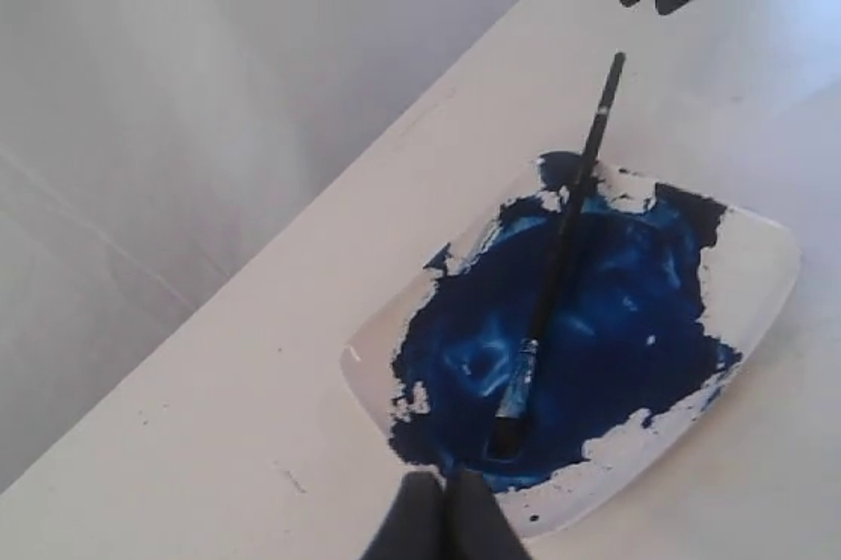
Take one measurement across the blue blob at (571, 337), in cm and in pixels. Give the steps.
Real size: about 19.4 cm
Edge pixels: (395, 354), (700, 325)
Size in pixels = sqrt((700 - 395)^2 + (354 - 325)^2) = 306 px
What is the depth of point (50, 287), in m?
0.658
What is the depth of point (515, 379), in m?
0.439
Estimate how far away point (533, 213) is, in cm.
52.2
